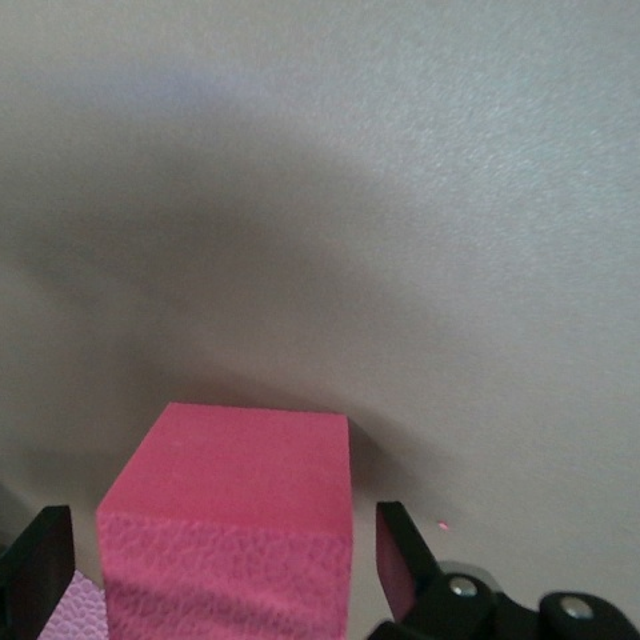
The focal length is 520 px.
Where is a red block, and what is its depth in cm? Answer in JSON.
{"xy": [224, 527], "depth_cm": 11.1}
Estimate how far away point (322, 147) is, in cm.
14.2
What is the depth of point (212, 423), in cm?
15.6
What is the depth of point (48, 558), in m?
0.131
